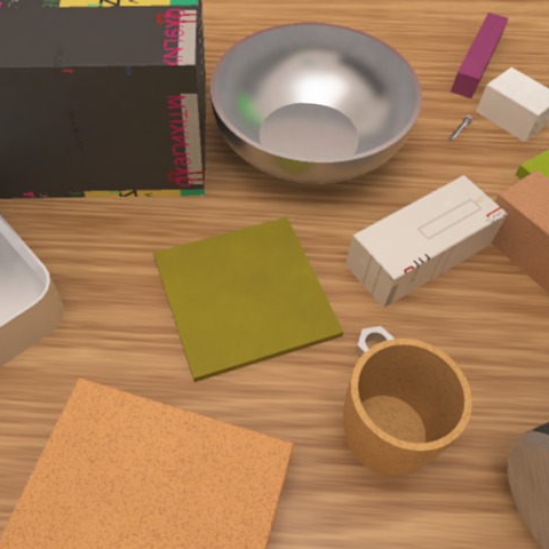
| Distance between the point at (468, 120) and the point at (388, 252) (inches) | 6.6 |
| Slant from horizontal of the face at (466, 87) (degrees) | 90 |
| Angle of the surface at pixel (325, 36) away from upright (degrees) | 5 |
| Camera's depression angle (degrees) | 56 |
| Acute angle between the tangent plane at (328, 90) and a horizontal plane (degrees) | 32 |
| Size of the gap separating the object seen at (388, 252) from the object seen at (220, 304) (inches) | 0.9 |
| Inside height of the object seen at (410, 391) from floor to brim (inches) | 2.1 |
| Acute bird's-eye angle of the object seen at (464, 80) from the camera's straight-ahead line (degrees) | 22 |
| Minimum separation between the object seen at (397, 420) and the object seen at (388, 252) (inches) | 2.1 |
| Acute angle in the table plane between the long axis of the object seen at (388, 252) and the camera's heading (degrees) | 51 |
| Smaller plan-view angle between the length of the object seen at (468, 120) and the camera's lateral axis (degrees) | 53 |
